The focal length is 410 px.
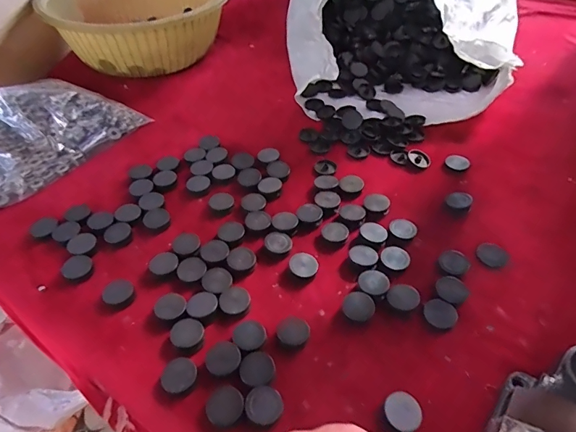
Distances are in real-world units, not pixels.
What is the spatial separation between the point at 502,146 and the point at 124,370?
591 mm

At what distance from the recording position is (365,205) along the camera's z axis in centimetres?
53.7

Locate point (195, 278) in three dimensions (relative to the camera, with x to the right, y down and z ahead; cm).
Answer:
(-10.4, 7.1, 46.6)

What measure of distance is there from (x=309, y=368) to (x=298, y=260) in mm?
118

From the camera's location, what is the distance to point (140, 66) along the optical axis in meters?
0.751

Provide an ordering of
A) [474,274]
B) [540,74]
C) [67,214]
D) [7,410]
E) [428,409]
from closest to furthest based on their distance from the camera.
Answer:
[428,409]
[474,274]
[67,214]
[7,410]
[540,74]

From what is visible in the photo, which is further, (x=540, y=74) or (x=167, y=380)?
(x=540, y=74)

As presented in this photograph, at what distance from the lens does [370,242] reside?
493 millimetres

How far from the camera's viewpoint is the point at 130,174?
604 millimetres

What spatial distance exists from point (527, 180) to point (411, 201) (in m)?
0.177

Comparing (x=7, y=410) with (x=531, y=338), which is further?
(x=7, y=410)

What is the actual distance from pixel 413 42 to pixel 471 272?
46.8cm

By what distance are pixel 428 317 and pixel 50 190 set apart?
0.522 metres

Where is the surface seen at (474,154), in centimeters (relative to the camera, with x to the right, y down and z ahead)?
(27.6, -9.0, 62.0)

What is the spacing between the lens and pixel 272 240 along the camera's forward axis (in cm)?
49.6

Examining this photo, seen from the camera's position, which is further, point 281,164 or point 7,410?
point 7,410

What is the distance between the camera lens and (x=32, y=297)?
472mm

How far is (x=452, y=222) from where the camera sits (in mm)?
531

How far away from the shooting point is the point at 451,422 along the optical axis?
1.214ft

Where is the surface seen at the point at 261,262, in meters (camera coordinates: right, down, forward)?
(-0.032, 0.054, 0.486)

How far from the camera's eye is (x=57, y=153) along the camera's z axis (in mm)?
609

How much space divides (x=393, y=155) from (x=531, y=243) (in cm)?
21.6

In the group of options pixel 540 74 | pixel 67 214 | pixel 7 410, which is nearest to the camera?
pixel 67 214
